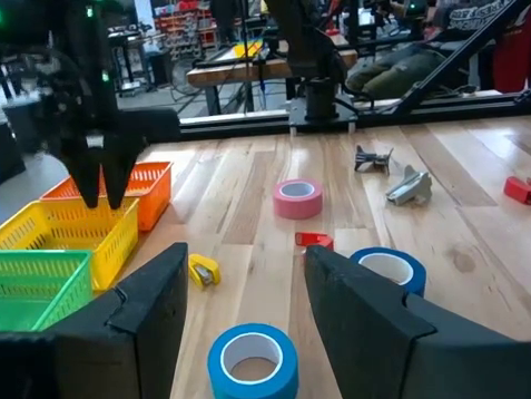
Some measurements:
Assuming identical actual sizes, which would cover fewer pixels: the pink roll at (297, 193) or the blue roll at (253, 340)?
The pink roll.
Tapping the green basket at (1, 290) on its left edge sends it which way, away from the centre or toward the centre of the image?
Toward the centre.
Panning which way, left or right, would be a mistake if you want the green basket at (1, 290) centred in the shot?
Right.
